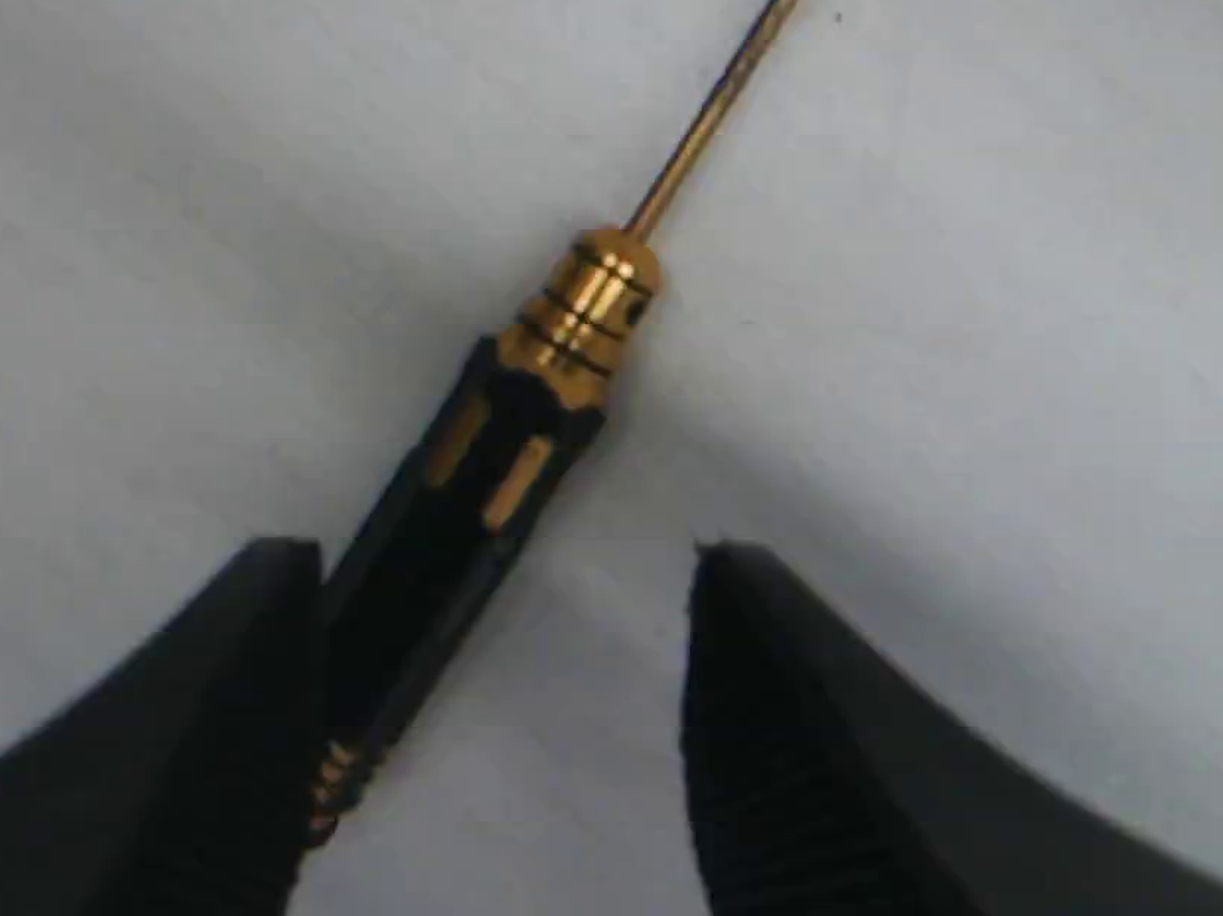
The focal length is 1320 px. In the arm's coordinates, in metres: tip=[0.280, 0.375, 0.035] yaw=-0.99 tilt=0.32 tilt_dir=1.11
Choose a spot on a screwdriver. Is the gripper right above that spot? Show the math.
Screwdriver: pixel (477, 502)
Spot straight below the gripper: (563, 514)
Offset right in the image ~ -0.009 m
Offset up in the image ~ 0.005 m
Image right, in the arm's axes = (cos(yaw), sin(yaw)) = (cos(-0.99), sin(-0.99)) = (0.549, -0.836)
Image up, in the arm's axes = (-sin(yaw), cos(yaw)) = (0.836, 0.549)
Move = offset right * image right + offset up * image up = -0.009 * (0.549, -0.836) + 0.005 * (0.836, 0.549) = (-0.001, 0.010) m
Goal = tip + move = (0.280, 0.375) + (-0.001, 0.010) = (0.279, 0.385) m
Distance to move = sqrt((-0.001)**2 + 0.010**2) = 0.010 m
Lined up (within 0.02 m)? 0.010 < 0.02, so yes
